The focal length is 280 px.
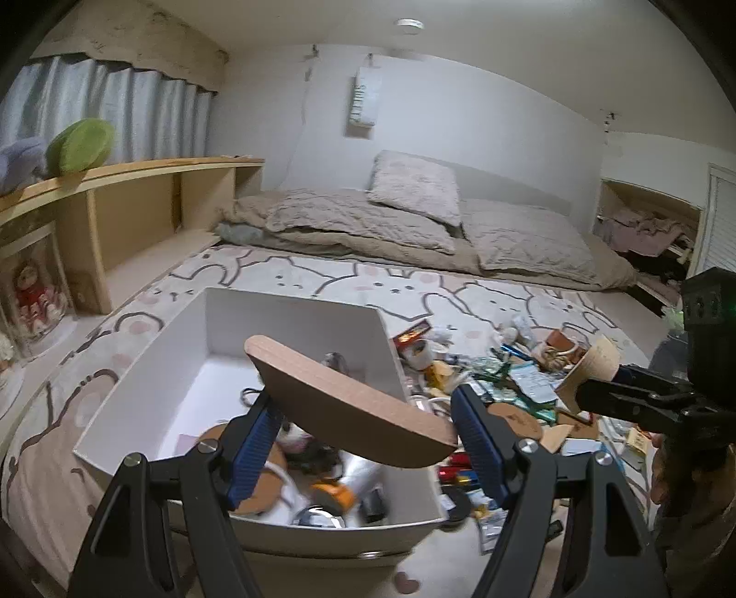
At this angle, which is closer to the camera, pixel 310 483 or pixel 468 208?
pixel 310 483

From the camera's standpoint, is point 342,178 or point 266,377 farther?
point 342,178

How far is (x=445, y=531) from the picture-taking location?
0.717 ft

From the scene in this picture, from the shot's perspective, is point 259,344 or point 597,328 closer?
point 259,344

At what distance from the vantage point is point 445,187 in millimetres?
1053

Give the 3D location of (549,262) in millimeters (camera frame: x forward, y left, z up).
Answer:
(975, -762, 221)

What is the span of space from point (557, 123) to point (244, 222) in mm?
1653

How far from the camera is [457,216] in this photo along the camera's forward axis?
3.453 feet

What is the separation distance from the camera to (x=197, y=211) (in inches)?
36.33

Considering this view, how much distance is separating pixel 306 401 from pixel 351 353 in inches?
12.83

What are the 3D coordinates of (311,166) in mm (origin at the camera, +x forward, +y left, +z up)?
(1187, 252, 704)

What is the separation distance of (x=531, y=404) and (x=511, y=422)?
0.284 ft

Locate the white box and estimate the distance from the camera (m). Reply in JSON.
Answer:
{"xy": [138, 364], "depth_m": 0.199}

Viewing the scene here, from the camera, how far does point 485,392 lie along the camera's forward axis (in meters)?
0.409

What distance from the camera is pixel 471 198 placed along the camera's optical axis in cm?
126.6

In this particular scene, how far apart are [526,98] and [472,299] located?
1.232 meters

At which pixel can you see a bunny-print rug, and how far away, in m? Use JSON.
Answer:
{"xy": [414, 284], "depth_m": 0.795}

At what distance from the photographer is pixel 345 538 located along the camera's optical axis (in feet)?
0.432

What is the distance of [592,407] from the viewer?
0.110 m

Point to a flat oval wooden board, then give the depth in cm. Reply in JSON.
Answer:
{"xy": [341, 405], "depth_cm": 9.7}
